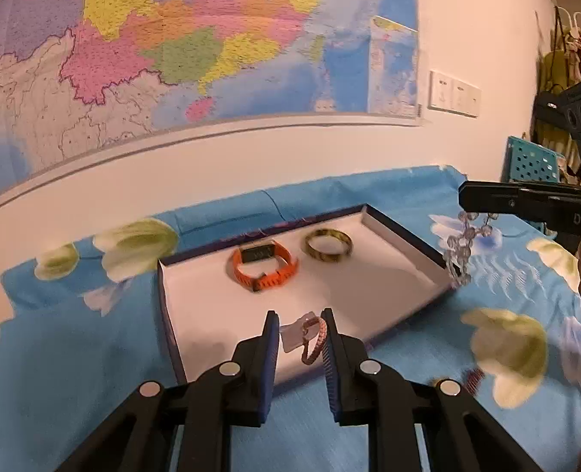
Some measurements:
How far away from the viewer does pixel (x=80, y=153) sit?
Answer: The depth is 247 mm.
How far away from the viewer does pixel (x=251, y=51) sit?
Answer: The depth is 286 mm.
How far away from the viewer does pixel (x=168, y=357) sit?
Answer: The depth is 199 mm.
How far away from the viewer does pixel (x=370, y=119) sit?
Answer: The depth is 420 mm.
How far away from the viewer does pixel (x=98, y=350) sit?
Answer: The depth is 192 mm.
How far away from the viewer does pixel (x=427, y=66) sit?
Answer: The depth is 410 mm.
